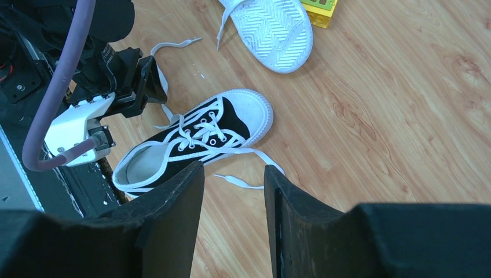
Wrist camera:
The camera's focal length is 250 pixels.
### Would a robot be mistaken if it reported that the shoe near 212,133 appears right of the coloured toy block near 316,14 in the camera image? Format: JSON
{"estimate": "yes"}

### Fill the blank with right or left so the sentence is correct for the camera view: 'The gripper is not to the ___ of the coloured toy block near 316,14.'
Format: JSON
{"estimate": "right"}

